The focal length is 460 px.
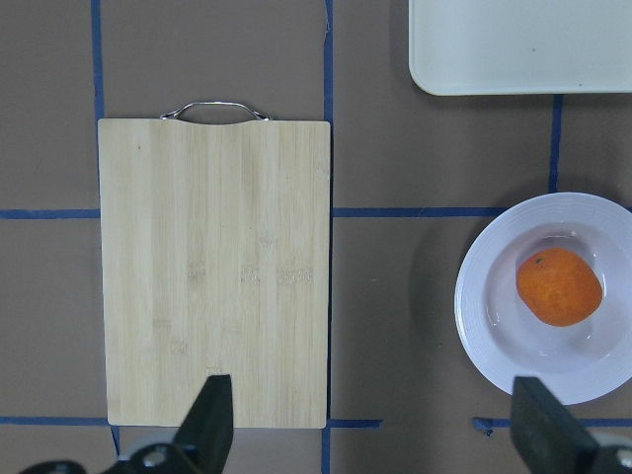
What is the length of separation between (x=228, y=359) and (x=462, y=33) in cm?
42.6

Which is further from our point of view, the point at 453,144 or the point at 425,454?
the point at 425,454

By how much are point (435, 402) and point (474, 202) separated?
228 mm

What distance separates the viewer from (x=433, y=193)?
0.492 m

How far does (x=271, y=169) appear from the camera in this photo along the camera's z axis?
0.480 meters

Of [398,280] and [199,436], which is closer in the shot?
[199,436]

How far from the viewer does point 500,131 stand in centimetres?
48.5

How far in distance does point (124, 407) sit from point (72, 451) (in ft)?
0.292

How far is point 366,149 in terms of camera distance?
0.487 m

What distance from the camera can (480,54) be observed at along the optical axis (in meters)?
0.473

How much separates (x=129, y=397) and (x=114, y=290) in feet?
0.402

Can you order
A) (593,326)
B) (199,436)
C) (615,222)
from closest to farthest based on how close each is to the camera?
(199,436), (615,222), (593,326)

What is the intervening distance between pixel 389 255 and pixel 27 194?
40.0 cm

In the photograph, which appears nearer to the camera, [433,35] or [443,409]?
[433,35]

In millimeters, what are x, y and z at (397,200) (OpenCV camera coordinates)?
(85, -41, 493)

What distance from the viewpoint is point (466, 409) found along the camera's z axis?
518 millimetres

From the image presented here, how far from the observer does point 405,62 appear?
0.477 metres

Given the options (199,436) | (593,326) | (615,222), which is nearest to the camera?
(199,436)

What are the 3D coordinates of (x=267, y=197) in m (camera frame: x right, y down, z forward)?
(-0.054, -0.043, 0.484)

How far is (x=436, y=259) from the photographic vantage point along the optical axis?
0.501 meters

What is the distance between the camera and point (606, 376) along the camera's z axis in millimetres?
489

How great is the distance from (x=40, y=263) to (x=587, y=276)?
0.566 metres

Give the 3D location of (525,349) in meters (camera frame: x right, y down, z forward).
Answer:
(0.226, 0.120, 0.499)
